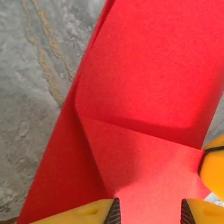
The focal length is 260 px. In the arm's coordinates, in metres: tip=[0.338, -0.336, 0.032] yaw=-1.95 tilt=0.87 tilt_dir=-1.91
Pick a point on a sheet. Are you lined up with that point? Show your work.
Sheet: at (157, 68)
Where the gripper would land, going straight down: (122, 195)
Gap right in the image ≈ 0.020 m
Gap up in the image ≈ 0.046 m
Image right, in the arm's axes = (cos(yaw), sin(yaw)) = (cos(-1.95), sin(-1.95)) = (-0.370, -0.929)
Image up, in the arm's axes = (-sin(yaw), cos(yaw)) = (0.929, -0.370)
Move = gap right · image right + gap up · image up = 0.020 · (-0.370, -0.929) + 0.046 · (0.929, -0.370) = (0.035, -0.036) m
Target = tip + move = (0.338, -0.336) + (0.035, -0.036) = (0.373, -0.372) m
Distance to move = √(0.035² + (-0.036)²) = 0.050 m
Lined up (within 0.02 m)? 0.050 ≥ 0.02, so no
